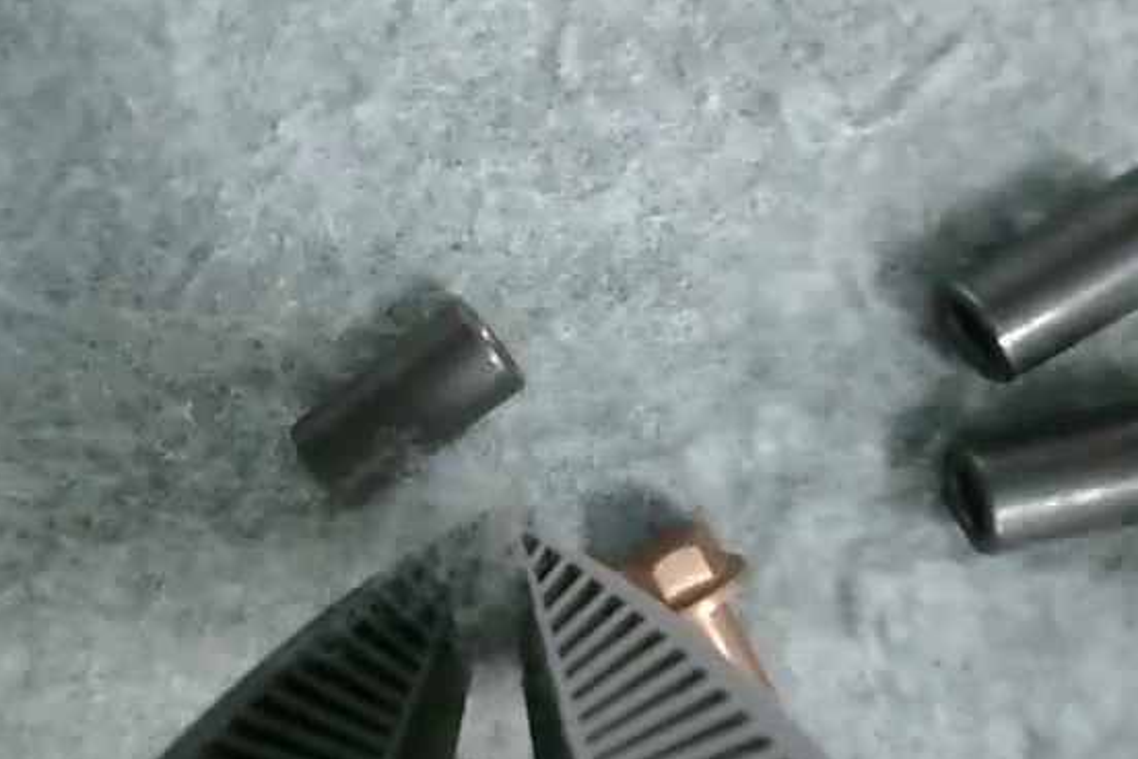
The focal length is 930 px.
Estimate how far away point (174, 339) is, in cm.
15.7
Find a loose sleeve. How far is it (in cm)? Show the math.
Position in the image: (409, 401)
Edge pixels: (311, 471), (494, 334)
Size in the image = √((494 - 311)² + (471 - 334)²) = 229 px
Real size ≈ 3.5 cm
Distance from the camera = focal length · real size / size in the image = 930 · 3.5 / 229 = 14.2 cm
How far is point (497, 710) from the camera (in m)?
0.153
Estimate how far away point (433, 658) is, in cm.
10.6
